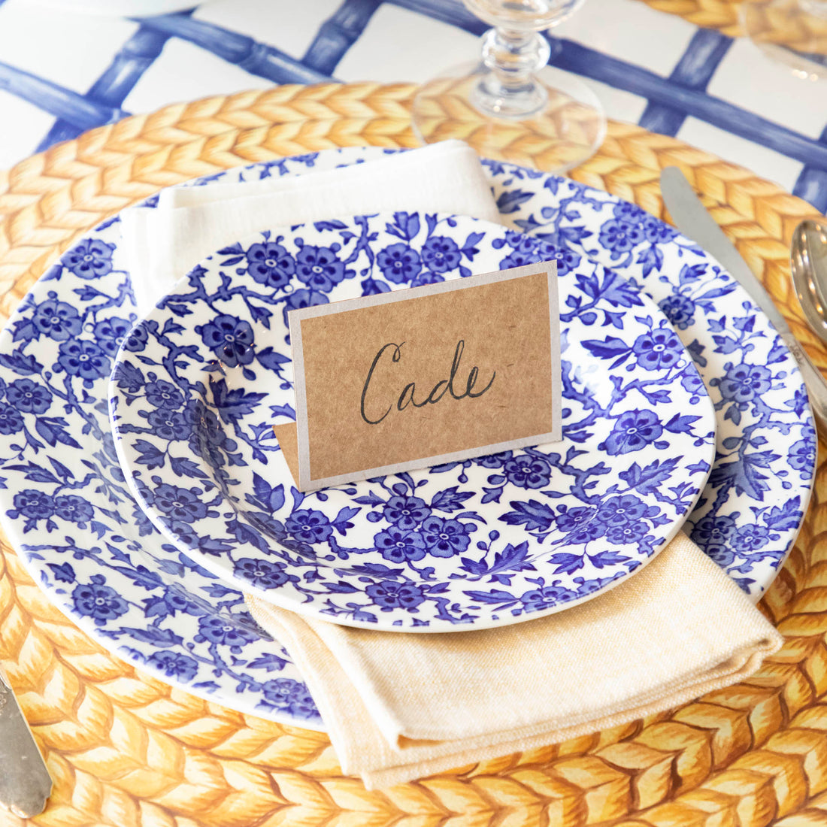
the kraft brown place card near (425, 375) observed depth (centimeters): 44.9
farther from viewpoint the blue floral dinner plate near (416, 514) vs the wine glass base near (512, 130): wine glass base
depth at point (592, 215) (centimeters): 53.8
